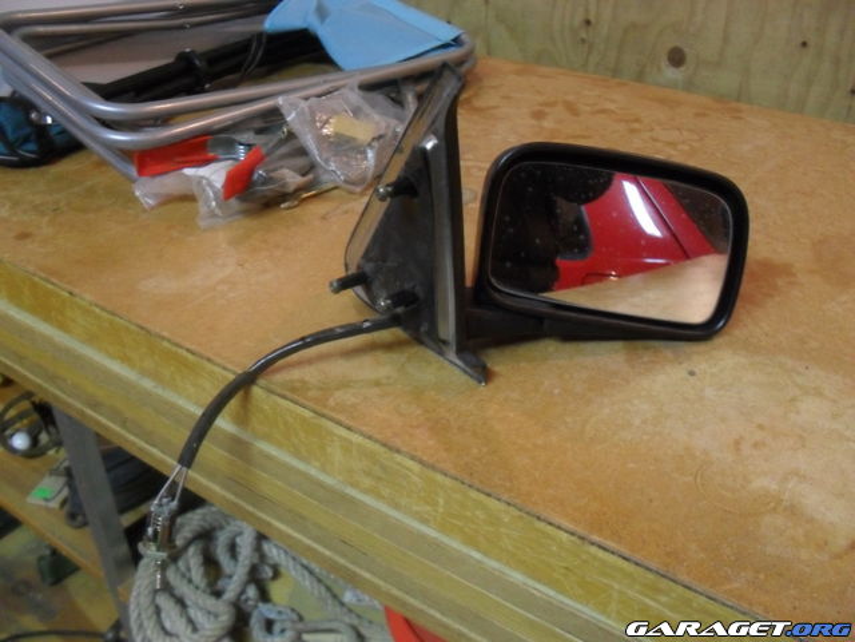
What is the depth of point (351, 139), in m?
0.878
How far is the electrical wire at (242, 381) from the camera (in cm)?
61.2
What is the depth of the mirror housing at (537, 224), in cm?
58.4
